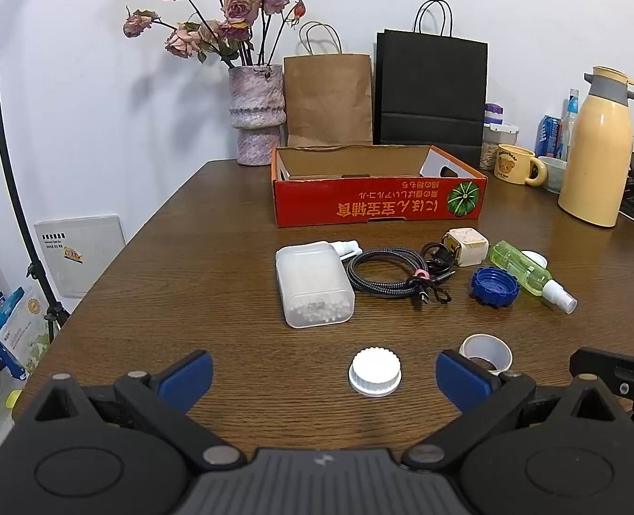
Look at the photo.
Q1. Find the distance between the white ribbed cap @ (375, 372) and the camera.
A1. 25.0 cm from the camera.

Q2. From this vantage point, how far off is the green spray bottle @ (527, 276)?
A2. The green spray bottle @ (527, 276) sits about 34.7 cm away.

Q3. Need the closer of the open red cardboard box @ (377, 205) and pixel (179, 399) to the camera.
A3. That's pixel (179, 399).

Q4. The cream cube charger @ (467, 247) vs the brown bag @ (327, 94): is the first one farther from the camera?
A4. No.

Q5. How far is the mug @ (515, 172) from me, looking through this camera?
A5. About 70.6 cm.

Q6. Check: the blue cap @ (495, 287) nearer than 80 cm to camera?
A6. Yes.

